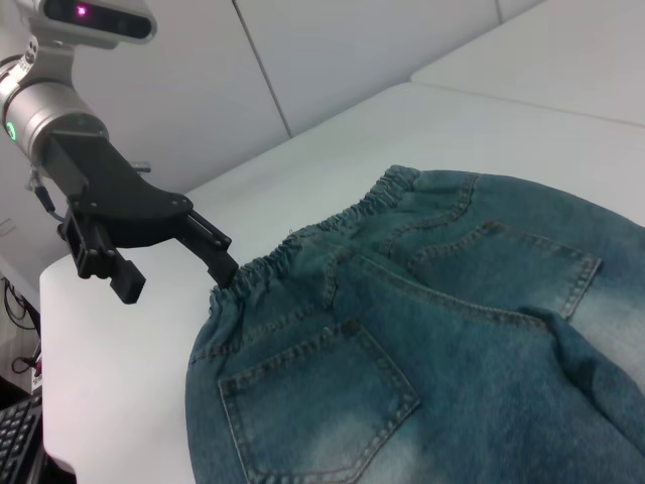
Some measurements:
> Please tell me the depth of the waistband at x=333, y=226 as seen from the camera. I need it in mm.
About 599 millimetres.
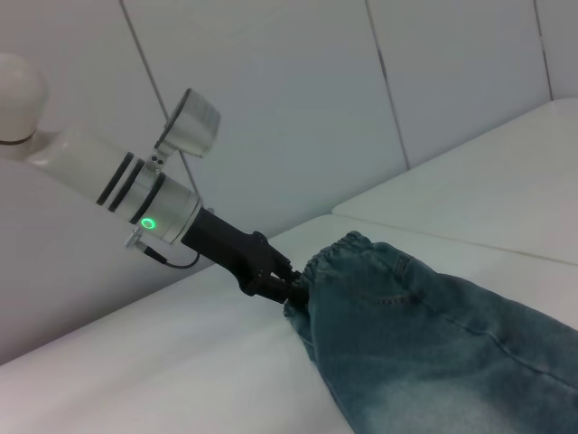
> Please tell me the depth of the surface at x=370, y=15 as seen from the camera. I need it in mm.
About 971 millimetres.
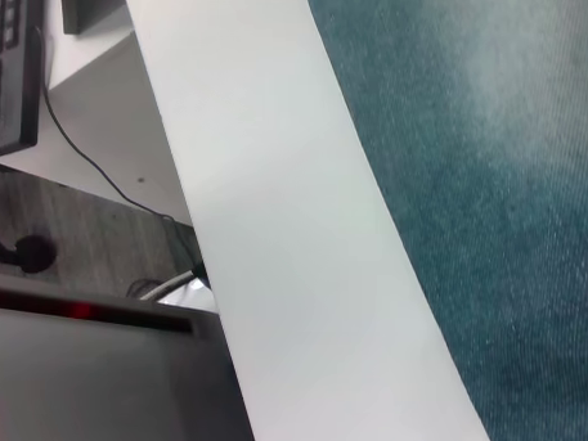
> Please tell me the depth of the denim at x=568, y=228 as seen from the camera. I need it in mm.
About 215 millimetres.
